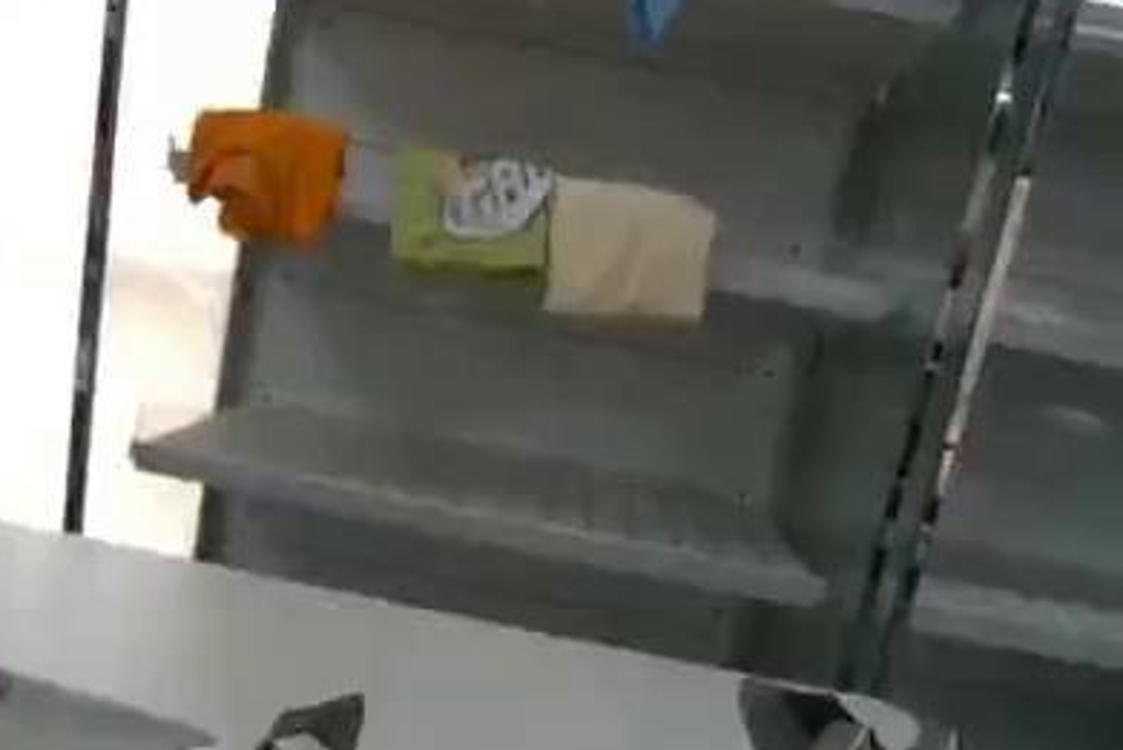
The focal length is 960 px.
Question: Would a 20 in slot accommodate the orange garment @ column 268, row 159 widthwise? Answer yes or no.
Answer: yes

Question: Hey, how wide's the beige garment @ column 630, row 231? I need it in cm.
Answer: 18.7 cm

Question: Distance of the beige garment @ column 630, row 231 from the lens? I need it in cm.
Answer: 112.6 cm

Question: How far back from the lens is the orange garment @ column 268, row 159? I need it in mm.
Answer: 1120 mm

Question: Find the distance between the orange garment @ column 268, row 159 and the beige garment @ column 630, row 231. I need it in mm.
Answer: 436 mm

